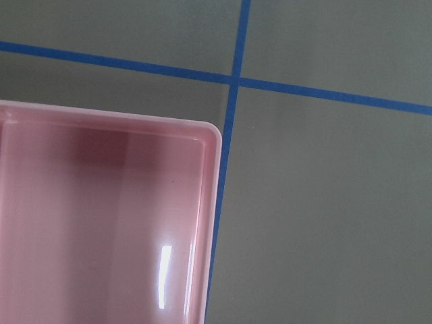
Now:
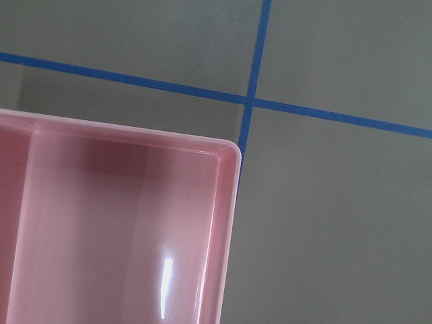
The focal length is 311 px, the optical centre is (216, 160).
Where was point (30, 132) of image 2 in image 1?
[2, 121]
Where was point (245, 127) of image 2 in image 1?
[231, 108]
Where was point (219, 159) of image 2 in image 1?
[204, 144]
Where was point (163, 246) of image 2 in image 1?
[148, 237]
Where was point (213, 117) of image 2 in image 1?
[197, 99]
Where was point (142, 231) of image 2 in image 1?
[126, 222]
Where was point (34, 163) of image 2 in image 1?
[8, 155]
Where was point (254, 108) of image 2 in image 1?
[239, 88]
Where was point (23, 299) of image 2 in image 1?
[5, 296]
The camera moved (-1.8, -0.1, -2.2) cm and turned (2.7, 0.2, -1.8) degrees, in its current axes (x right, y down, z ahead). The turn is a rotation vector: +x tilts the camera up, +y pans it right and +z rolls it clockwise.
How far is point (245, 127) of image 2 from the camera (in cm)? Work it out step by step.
Match in image 1: (231, 108)
Lens distortion: small
Without the rotation = (231, 108) rotated by (-2.7, -0.2, 1.8) degrees = (231, 123)
Shift in x = 231 - 245 = -14 px
Pixels from centre = 231 - 216 = 15 px
Depth = (focal length × move right - pixels from centre × move ahead) / shift = (311 × (-1.8) - 15 × (-2.2)) / (-14) = (-559.8 - (-33)) / (-14) = -526.8 / (-14) = 37.6 cm
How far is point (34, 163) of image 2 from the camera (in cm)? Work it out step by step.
Match in image 1: (8, 155)
Lens distortion: small
Without the rotation = (8, 155) rotated by (-2.7, -0.2, 1.8) degrees = (6, 163)
Shift in x = 6 - 34 = -28 px
Pixels from centre = 6 - 216 = -210 px
Depth = (focal length × move right - pixels from centre × move ahead) / shift = (311 × (-1.8) - (-210) × (-2.2)) / (-28) = (-559.8 - 462) / (-28) = -1021.8 / (-28) = 36.5 cm
